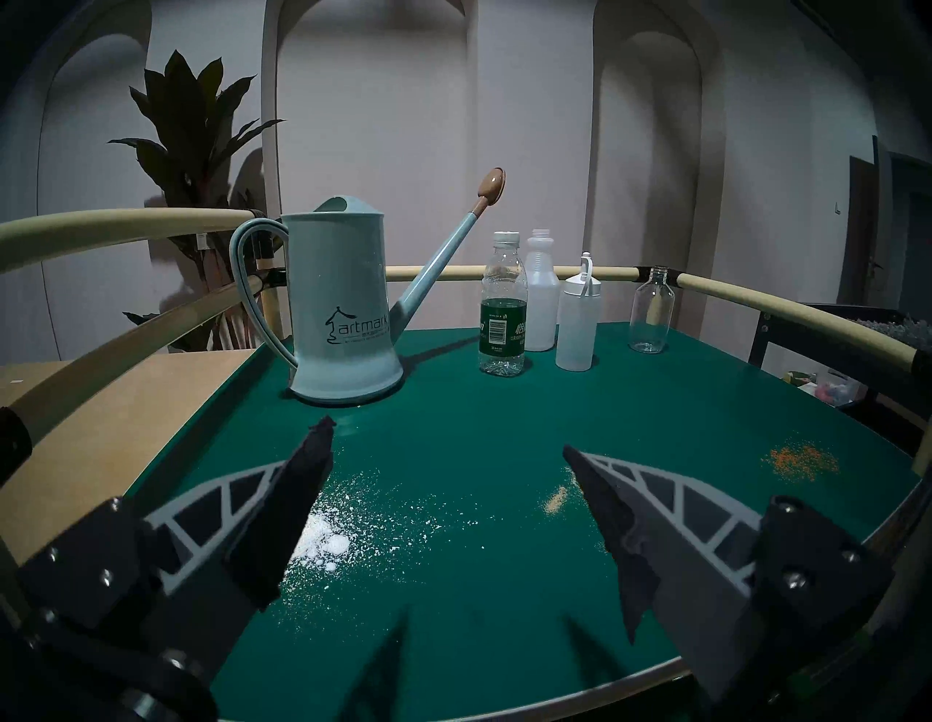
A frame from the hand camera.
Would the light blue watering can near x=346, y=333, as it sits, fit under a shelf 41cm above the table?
yes
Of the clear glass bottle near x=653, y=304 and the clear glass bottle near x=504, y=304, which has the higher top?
the clear glass bottle near x=504, y=304
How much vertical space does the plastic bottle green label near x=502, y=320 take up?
approx. 9.9cm
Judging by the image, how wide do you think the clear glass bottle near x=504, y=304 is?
approx. 5.9cm
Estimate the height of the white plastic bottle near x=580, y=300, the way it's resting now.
approx. 13.9cm
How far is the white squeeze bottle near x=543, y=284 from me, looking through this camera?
approx. 53.6cm
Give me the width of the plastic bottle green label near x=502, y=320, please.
approx. 5.8cm
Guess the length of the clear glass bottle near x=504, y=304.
approx. 18.5cm
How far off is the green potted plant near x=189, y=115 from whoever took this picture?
approx. 86.5cm
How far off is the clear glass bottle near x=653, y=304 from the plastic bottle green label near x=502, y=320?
approx. 28.0cm
